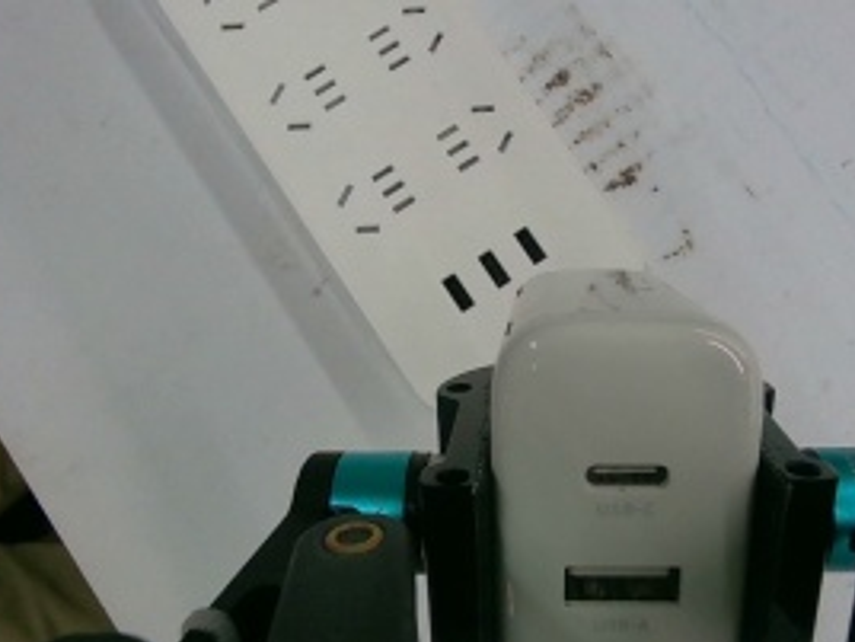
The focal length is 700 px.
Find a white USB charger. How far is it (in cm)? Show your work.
Pixel: (623, 512)
Endpoints: (499, 498), (751, 498)
Apparent span = 751 - 499 = 252 px
Physical span ≈ 2.9 cm
Distance from the camera = focal length · physical span / apparent span = 700 · 2.9 / 252 = 8.1 cm
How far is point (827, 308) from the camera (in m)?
0.255
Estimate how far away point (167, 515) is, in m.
0.242
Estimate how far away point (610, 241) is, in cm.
22.6
